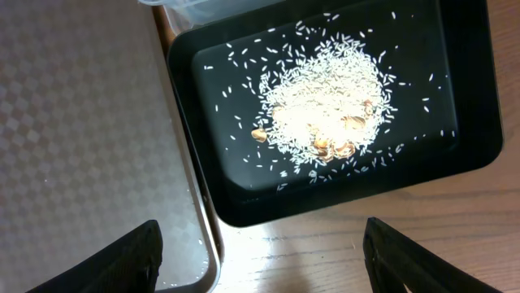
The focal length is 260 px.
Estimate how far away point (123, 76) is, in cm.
27.1
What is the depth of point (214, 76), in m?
0.270
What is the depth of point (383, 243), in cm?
8.0
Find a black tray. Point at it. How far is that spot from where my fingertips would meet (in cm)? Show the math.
Where the fingertips would meet: pixel (256, 242), depth ≈ 9.5 cm
Black tray: pixel (441, 37), depth ≈ 25.8 cm
Ahead = object depth - fingertip depth = 25.8 - 9.5 = 16.3 cm
Right of the fingertips ≈ 18.2 cm
Down from the fingertips ≈ -14.1 cm
Straight-line distance = √(ahead² + right² + down²) = √(16.3² + 18.2² + (-14.1)²) = 28.2 cm
